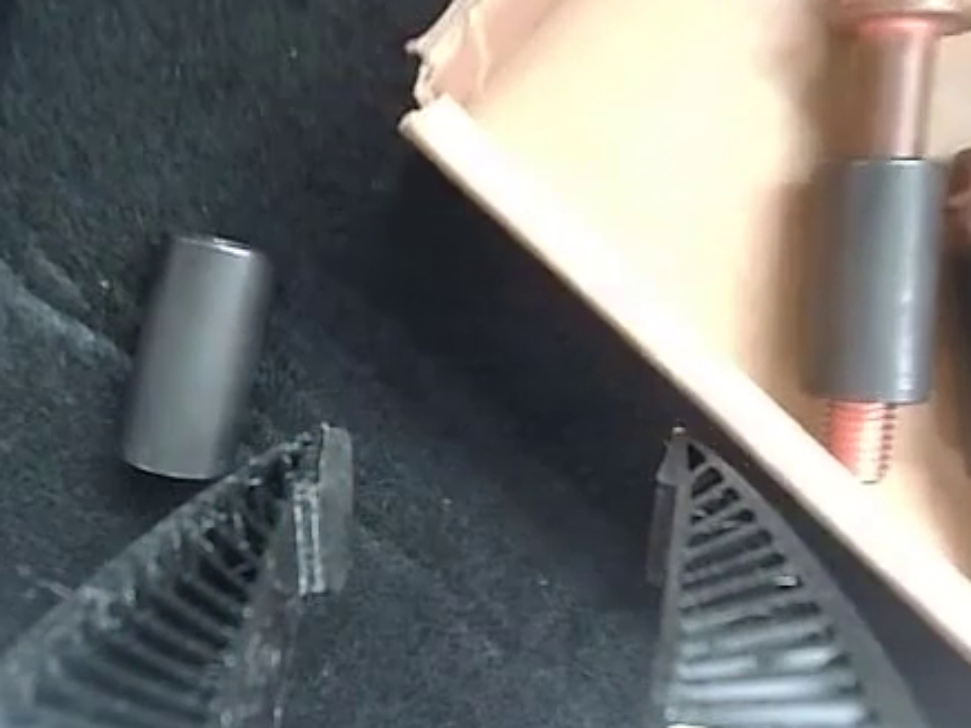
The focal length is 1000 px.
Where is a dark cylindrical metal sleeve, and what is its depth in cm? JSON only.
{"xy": [201, 337], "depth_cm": 14.6}
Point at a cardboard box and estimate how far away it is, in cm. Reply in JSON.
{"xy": [622, 76], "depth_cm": 15.7}
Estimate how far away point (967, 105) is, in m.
0.157
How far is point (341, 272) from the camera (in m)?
0.158
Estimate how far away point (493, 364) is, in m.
0.160
